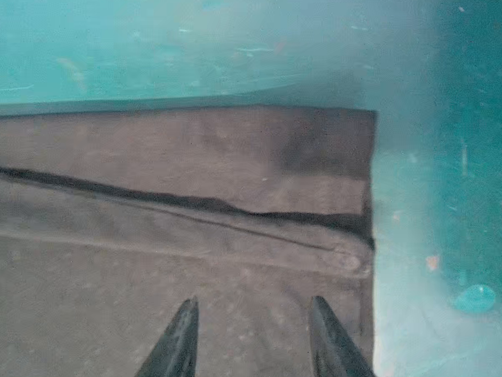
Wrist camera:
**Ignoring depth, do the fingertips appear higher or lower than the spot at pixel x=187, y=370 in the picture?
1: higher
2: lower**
1

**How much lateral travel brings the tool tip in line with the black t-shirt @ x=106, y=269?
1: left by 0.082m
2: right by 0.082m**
1

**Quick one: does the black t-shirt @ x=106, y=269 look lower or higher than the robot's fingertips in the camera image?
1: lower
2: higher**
2

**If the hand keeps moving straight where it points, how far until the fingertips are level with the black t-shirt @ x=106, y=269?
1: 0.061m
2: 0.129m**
1

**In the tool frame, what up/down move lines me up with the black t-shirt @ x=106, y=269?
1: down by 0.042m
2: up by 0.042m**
1

